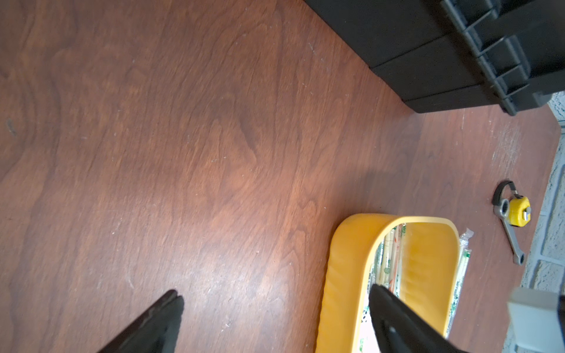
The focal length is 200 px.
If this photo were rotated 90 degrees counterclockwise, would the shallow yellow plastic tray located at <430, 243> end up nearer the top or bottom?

top

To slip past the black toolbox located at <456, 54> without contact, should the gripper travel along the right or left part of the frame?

left

